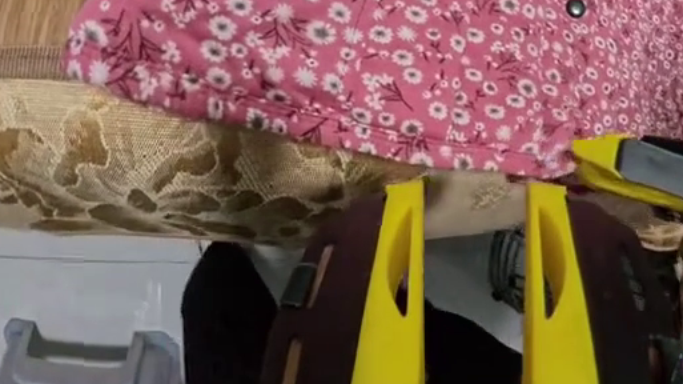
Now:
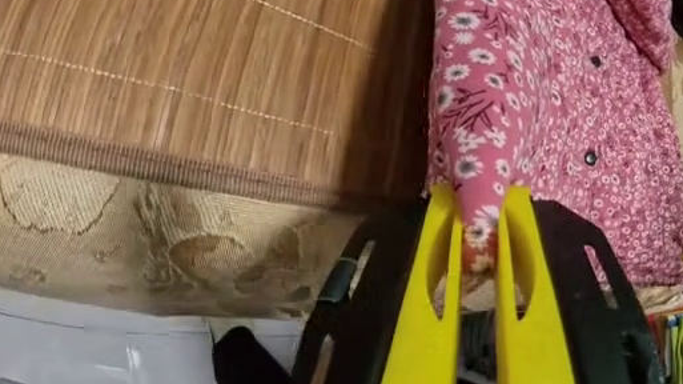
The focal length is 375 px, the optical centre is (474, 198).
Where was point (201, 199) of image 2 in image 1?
[1, 78]
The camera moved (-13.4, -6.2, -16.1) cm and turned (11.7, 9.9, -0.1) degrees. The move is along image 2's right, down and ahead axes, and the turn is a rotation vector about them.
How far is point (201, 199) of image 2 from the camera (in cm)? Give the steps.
Same point in image 1: (1, 78)
Lens distortion: too large to triangulate
Estimated depth ≈ 23.0 cm
